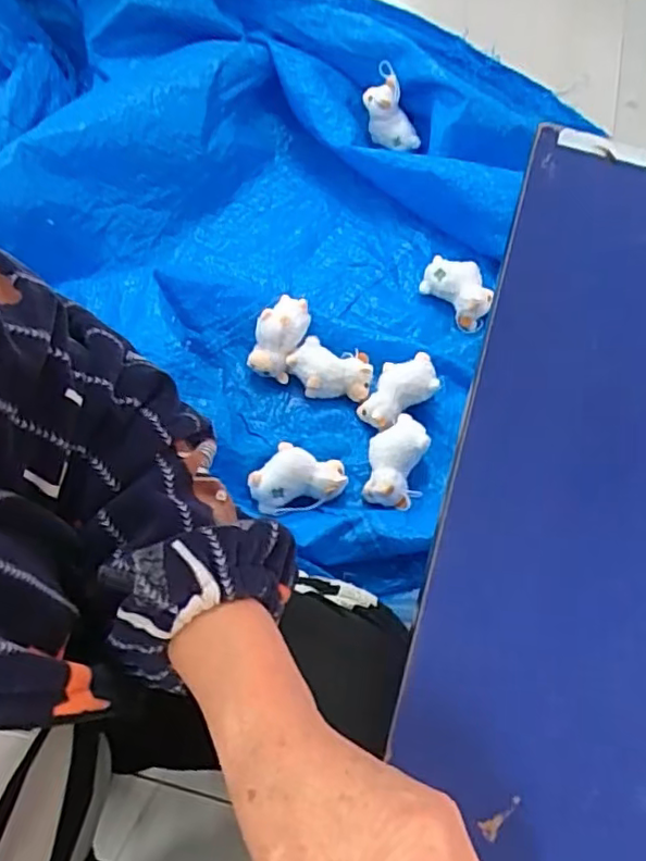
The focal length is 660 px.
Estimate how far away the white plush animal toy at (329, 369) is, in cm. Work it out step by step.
Edges: (287, 368), (373, 368)
Physical size ≈ 12.5 cm
Apparent size = 373 − 287 = 86 px
Distance from the camera = focal length × physical size ÷ apparent size = 660 × 12.5 ÷ 86 = 95.9 cm
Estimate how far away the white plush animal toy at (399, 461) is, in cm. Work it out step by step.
Edges: (406, 413), (386, 507)
Physical size ≈ 13.1 cm
Apparent size = √((406 − 386)² + (507 − 413)²) = 96 px
Distance from the camera = focal length × physical size ÷ apparent size = 660 × 13.1 ÷ 96 = 90.1 cm
